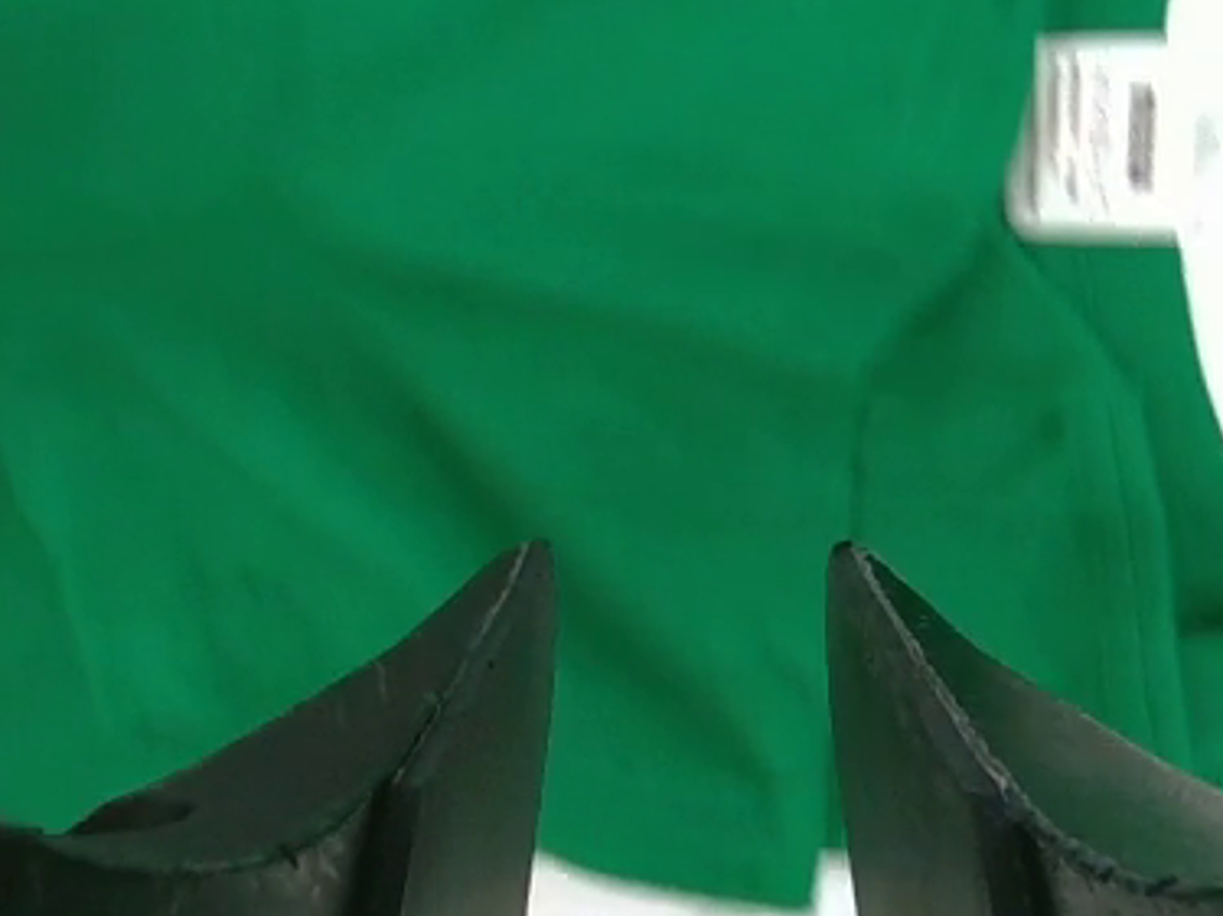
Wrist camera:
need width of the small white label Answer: Roughly 1.1 in
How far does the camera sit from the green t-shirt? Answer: Roughly 8.7 in
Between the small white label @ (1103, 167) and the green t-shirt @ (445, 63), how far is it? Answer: Roughly 4.5 in
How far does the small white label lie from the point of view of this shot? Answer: Roughly 8.5 in
